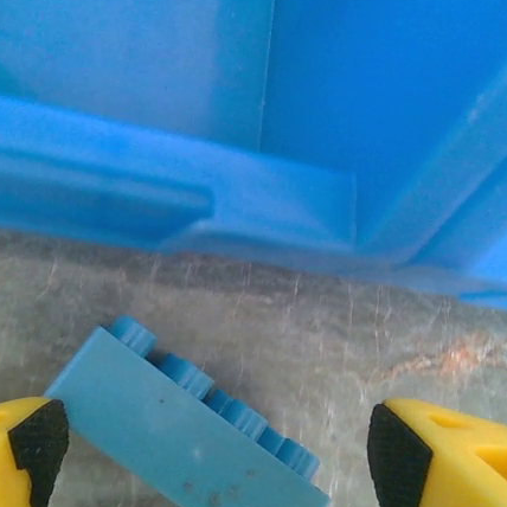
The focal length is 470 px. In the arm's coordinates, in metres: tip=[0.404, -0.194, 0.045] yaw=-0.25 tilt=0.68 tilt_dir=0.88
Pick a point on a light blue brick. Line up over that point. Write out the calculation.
Light blue brick: at (192, 438)
Spot straight below the gripper: (203, 414)
Gap right in the picture ≈ -0.002 m
Gap up in the picture ≈ -0.005 m
Picture right, in the arm's axes = (cos(yaw), sin(yaw)) = (cos(-0.25), sin(-0.25)) = (0.969, -0.247)
Picture up, in the arm's axes = (-sin(yaw), cos(yaw)) = (0.247, 0.969)
Move = gap right · picture right + gap up · picture up = -0.002 · (0.969, -0.247) + (-0.005) · (0.247, 0.969) = (-0.003, -0.004) m
Target = tip + move = (0.404, -0.194) + (-0.003, -0.004) = (0.401, -0.198) m
Length of the move = √((-0.003)² + (-0.004)²) = 0.005 m
Lined up to begin with (within 0.02 m)? 0.005 < 0.02, so yes
